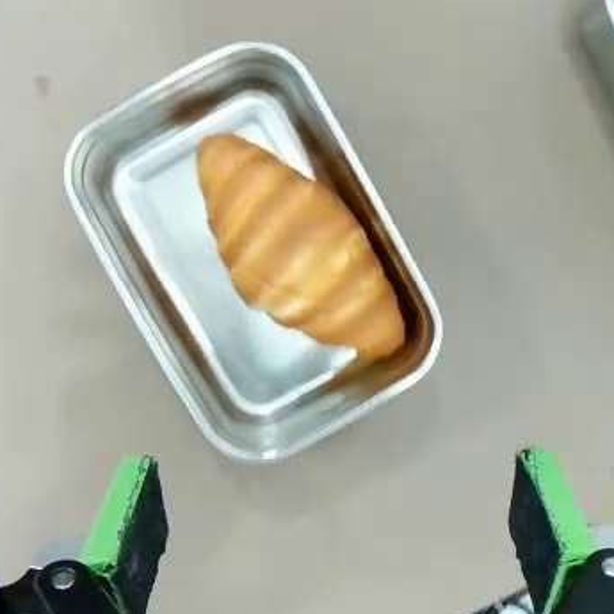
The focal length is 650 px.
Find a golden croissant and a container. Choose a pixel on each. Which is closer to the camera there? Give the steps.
Golden croissant: pixel (303, 264), depth ~ 30.7 cm
Container: pixel (264, 388), depth ~ 35.7 cm
Comparison: 30.7 < 35.7
Answer: golden croissant
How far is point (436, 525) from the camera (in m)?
0.37
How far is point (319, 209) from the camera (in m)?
0.31
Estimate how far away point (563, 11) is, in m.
0.36
